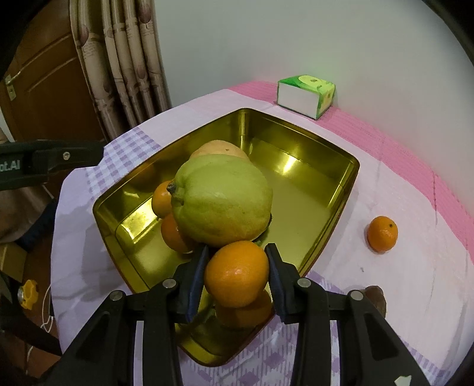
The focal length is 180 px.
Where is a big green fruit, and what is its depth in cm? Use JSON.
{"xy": [221, 196], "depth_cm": 9.7}
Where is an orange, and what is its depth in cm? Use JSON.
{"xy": [236, 274], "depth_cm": 8.6}
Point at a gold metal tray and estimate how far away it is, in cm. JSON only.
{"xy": [311, 175], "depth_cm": 21.7}
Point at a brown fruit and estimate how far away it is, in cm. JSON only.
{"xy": [175, 239], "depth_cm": 13.7}
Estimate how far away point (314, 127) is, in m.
0.30
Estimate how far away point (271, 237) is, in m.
0.17
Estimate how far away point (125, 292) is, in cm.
13.6
